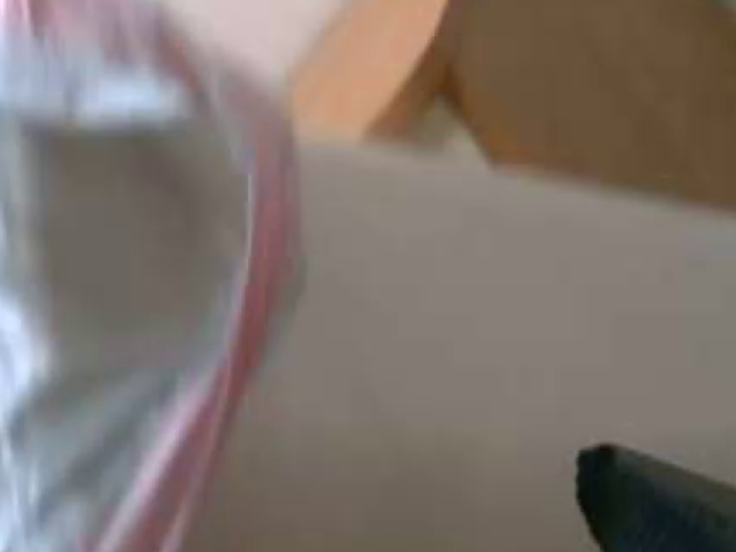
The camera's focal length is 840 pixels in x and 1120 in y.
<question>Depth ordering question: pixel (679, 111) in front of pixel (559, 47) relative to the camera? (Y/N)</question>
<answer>N</answer>
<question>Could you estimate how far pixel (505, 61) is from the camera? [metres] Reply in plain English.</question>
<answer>0.432 m from the camera.</answer>
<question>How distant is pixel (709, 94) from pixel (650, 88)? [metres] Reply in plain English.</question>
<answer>About 0.080 m apart.</answer>
